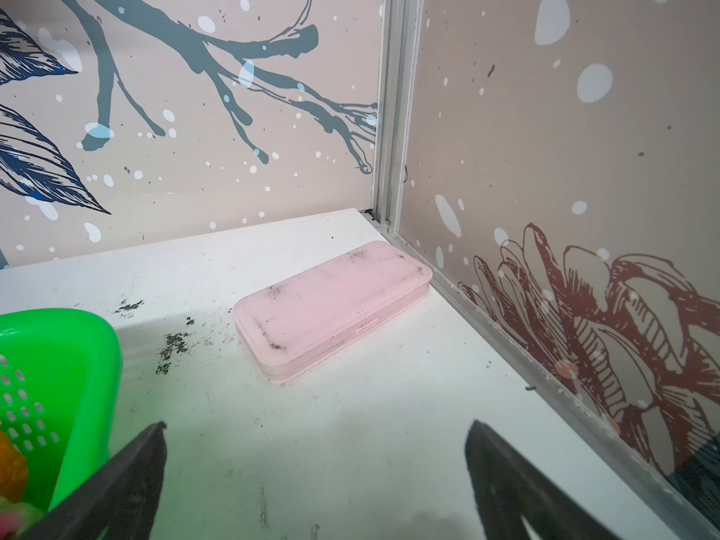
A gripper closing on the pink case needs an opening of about 8.7cm.
